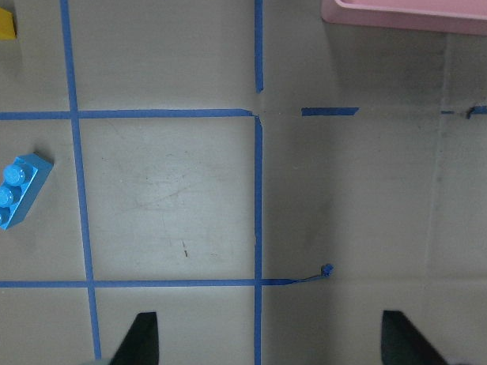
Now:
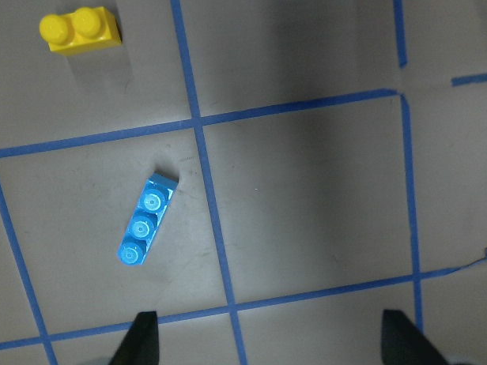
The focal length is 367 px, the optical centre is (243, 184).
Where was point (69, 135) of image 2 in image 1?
out of view
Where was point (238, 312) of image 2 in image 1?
[95, 288]
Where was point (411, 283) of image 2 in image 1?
[253, 287]
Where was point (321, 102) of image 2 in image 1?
[184, 113]
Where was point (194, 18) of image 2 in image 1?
[80, 26]
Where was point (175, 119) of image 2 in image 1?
[55, 109]
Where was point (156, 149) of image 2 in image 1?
[37, 132]
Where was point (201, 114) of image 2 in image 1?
[79, 109]
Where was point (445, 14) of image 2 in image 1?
[299, 54]
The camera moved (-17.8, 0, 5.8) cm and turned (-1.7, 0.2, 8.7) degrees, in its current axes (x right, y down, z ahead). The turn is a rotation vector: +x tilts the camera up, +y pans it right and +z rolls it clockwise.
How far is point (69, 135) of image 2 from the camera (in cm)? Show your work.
In image 1: out of view, so can't triangulate
Depth: about 40.4 cm
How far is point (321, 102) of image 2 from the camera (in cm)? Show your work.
In image 1: (184, 113)
Lens distortion: small
Corrected for the turn = (184, 113) rotated by (1.7, -0.2, -8.7) degrees = (171, 112)
Parallax in x = 171 - 321 = -150 px
Pixels from centre = 171 - 243 = -72 px
Depth = (focal length * move right - pixels from centre * move ahead) / parallax = (367 * (-17.8) - (-72) * 5.8) / (-150) = (-6532.6 - (-417.6)) / (-150) = -6115 / (-150) = 40.8 cm
